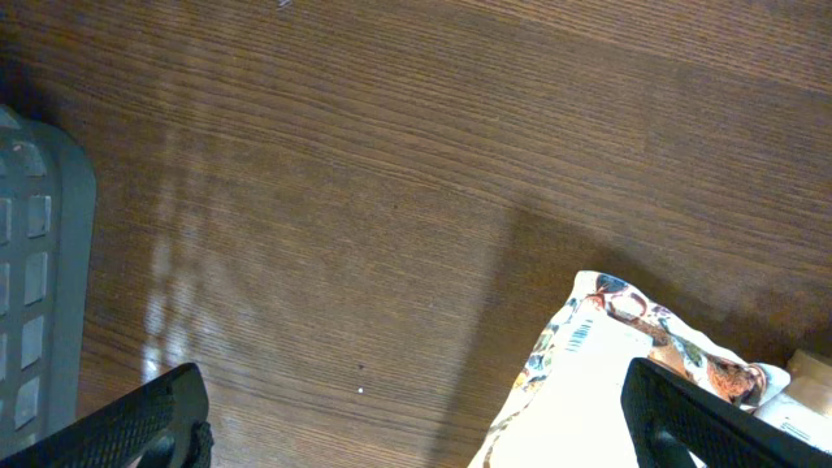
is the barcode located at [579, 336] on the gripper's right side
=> Yes
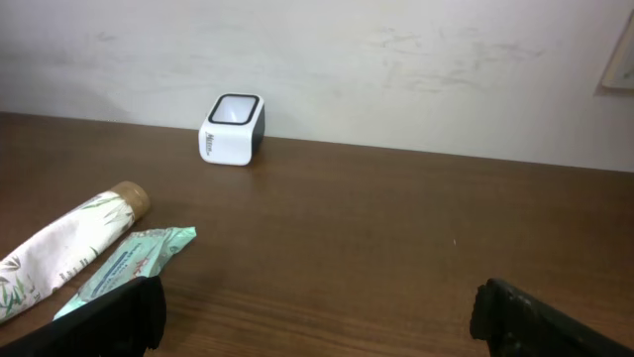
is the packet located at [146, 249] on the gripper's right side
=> No
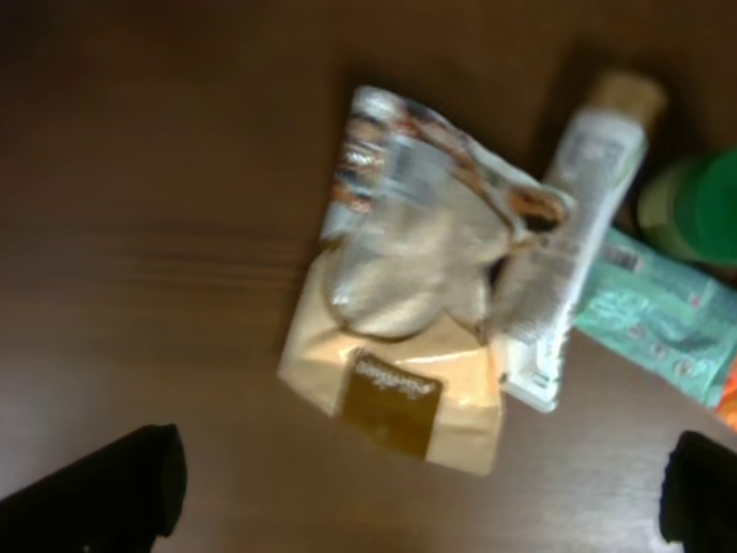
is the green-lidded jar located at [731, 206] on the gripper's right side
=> Yes
